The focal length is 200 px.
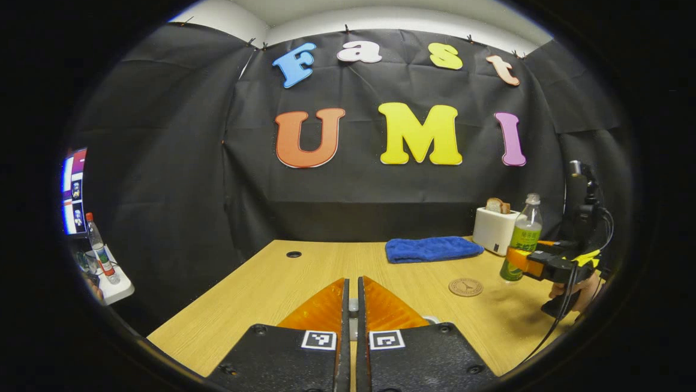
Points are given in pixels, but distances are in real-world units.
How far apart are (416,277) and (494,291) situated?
0.22 m

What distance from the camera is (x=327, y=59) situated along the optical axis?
29.60 inches

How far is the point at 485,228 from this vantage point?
0.56 m

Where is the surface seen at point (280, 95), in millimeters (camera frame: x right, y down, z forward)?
(-330, -555, 777)

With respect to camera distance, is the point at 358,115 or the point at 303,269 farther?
the point at 358,115

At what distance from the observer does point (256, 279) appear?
0.41 m

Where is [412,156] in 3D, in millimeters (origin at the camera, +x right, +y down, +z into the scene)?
(247, -174, 695)

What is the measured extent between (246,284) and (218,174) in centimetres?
57.0

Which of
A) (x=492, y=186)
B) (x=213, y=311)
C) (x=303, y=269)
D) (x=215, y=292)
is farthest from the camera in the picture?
(x=492, y=186)

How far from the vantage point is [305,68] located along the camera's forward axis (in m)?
0.76

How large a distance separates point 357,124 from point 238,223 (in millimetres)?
707

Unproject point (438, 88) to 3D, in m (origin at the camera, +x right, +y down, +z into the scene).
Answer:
(0.409, -0.562, 0.679)

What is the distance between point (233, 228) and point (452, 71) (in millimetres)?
1358

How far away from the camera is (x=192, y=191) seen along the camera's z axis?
22.73 inches

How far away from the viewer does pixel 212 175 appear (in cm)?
67.1

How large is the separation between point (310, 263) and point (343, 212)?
0.834ft

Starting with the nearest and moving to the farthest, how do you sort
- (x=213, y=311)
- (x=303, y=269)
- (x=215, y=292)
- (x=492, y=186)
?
(x=213, y=311)
(x=215, y=292)
(x=303, y=269)
(x=492, y=186)

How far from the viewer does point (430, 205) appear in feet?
2.22

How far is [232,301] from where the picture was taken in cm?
29.9

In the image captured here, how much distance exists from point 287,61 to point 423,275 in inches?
48.89

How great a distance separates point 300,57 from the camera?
75.5 cm

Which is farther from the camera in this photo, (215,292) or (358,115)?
(358,115)

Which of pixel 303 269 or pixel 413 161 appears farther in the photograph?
pixel 413 161
